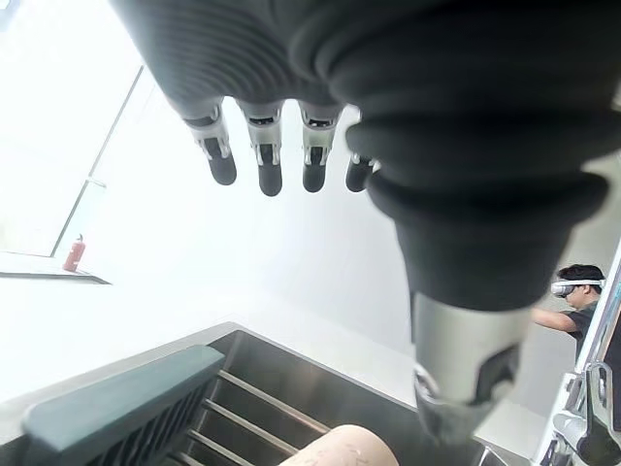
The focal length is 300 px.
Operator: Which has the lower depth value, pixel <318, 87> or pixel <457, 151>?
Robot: Pixel <457, 151>
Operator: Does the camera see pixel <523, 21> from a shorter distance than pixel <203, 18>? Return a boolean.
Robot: True
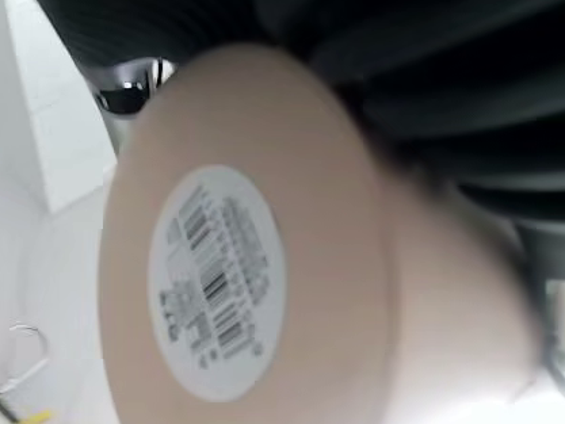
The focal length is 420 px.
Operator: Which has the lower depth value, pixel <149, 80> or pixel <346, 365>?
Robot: Pixel <346, 365>
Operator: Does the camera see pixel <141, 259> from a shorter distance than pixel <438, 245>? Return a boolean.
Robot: False
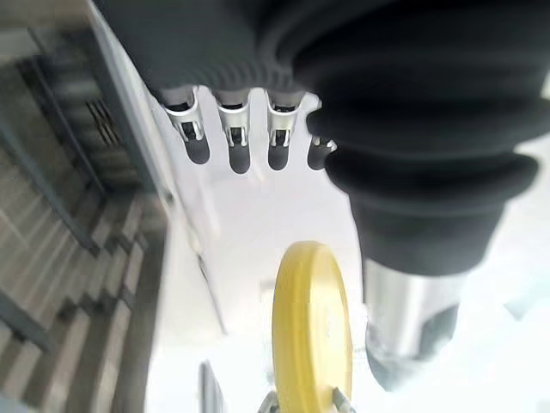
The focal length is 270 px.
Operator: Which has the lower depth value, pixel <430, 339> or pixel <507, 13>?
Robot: Pixel <507, 13>
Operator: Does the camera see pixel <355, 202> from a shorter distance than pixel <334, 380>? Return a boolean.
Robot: True
